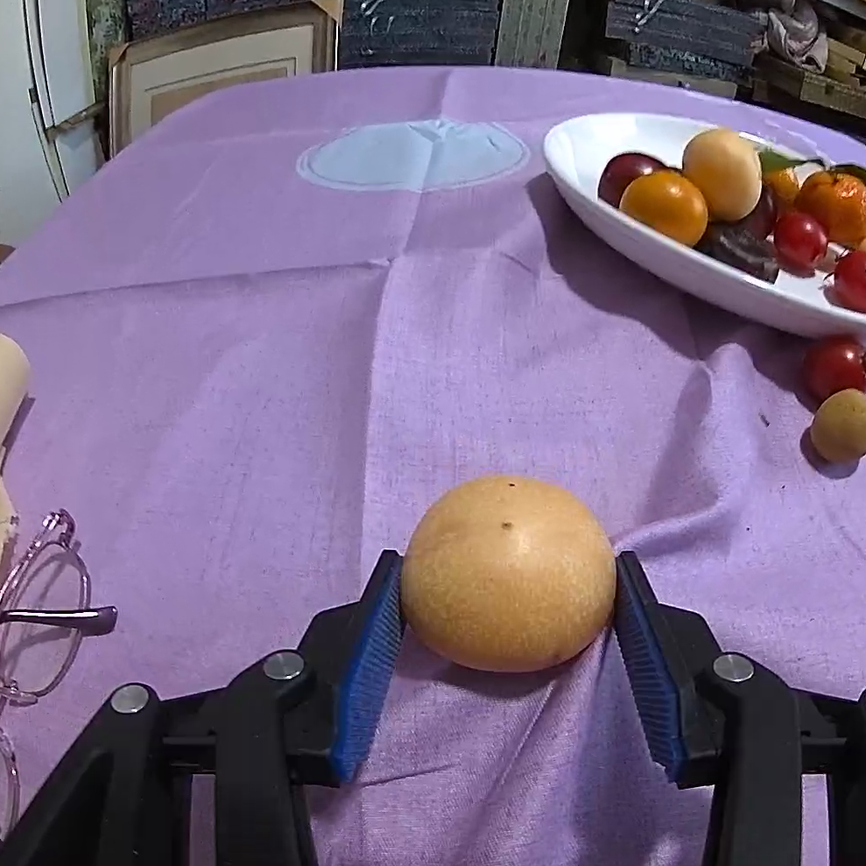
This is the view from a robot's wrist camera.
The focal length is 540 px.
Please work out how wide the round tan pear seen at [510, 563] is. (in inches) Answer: 1.7in.
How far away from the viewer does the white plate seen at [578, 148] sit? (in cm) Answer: 29.3cm.
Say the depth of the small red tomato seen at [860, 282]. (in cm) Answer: 21.8cm.
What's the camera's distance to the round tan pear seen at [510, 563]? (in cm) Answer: 10.0cm.
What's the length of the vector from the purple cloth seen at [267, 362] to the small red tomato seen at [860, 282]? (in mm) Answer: 271mm.
